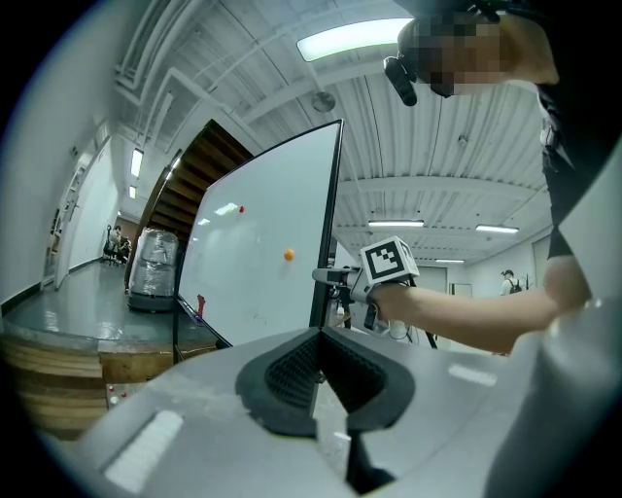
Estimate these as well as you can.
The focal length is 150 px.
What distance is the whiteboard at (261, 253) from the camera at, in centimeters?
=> It's about 45.3 cm away.
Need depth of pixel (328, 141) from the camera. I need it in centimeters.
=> The depth is 44.8 cm.
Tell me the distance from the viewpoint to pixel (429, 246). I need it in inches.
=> Pixel (429, 246) sits about 153.2 in away.
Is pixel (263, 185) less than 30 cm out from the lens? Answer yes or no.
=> no
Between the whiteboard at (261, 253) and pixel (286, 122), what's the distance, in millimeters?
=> About 1862 mm.
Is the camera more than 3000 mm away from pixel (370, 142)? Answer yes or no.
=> no
